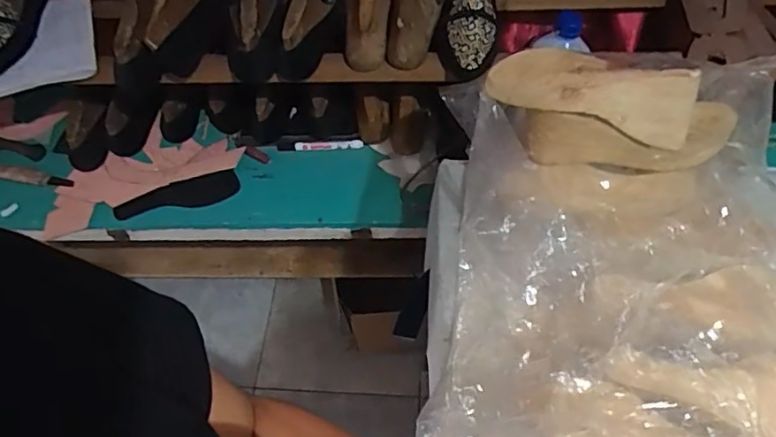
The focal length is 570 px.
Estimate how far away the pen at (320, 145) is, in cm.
98.6
